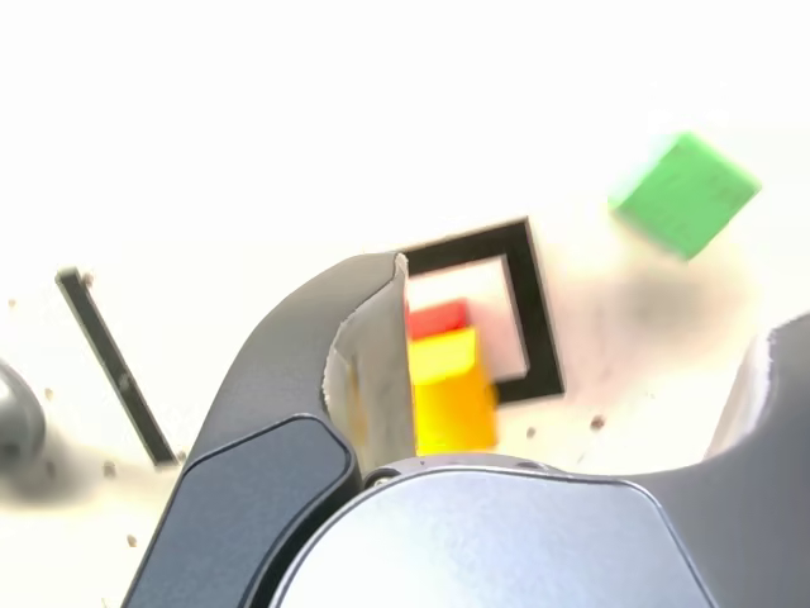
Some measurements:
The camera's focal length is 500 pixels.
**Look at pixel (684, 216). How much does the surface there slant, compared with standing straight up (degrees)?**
89°

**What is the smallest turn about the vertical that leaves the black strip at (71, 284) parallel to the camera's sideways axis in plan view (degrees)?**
72°

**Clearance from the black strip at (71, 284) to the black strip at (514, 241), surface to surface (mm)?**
203 millimetres

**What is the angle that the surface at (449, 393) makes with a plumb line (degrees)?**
75°

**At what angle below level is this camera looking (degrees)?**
68°

